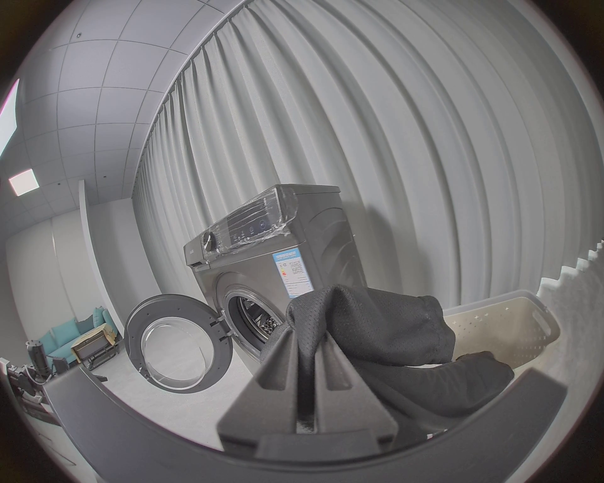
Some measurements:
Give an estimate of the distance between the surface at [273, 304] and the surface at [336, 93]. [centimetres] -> 93.1
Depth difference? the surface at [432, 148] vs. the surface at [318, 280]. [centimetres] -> 19.2
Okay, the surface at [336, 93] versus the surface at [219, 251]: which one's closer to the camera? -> surface at [219, 251]
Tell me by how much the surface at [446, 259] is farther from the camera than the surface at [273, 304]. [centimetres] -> 19.3
